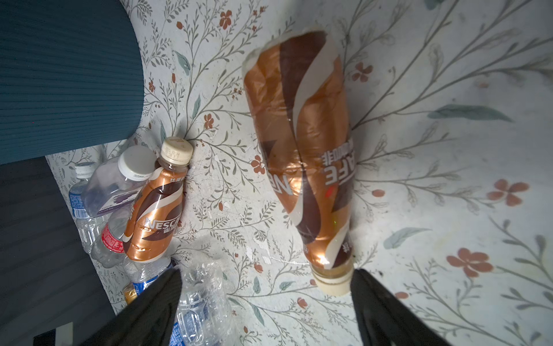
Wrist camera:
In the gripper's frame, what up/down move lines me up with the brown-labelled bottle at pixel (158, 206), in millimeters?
53 mm down
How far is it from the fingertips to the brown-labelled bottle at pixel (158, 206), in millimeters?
approximately 186 mm
